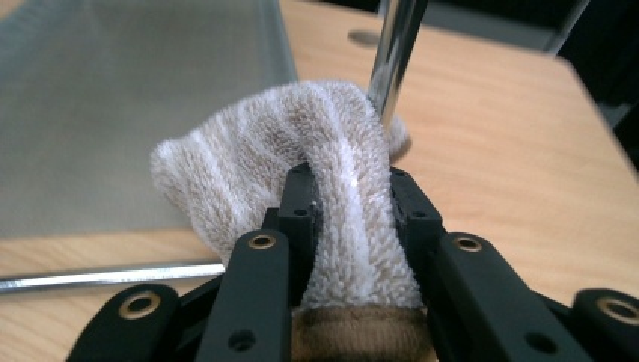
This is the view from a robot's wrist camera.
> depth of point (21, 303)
It's roughly 14.2 centimetres from the lens.
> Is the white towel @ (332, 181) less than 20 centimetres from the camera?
Yes
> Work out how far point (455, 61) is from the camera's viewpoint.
Depth: 37.8 centimetres.
